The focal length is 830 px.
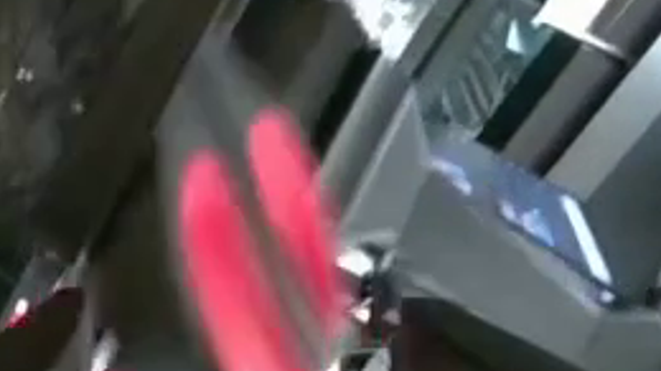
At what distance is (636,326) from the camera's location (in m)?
0.426

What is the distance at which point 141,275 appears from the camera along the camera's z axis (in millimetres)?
76

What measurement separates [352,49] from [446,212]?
0.306 feet

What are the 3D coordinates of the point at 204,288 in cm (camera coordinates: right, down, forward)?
(-1.3, 1.0, 8.1)

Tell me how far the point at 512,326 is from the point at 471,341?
0.298 m

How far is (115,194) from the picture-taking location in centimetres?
7.3

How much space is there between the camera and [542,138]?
11.681 feet

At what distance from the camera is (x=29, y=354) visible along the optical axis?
8.0 cm

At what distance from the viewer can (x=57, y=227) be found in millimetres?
74

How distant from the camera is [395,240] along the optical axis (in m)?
0.325

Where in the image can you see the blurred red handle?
(260, 316)

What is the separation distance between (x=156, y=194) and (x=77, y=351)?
0.085ft

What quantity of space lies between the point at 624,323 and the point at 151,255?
15.07 inches

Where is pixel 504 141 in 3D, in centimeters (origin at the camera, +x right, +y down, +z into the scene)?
(69.0, -18.4, 357.7)

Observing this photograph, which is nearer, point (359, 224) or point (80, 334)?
point (80, 334)

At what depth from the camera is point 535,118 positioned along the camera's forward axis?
11.584 ft

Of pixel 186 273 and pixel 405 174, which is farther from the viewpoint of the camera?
pixel 405 174
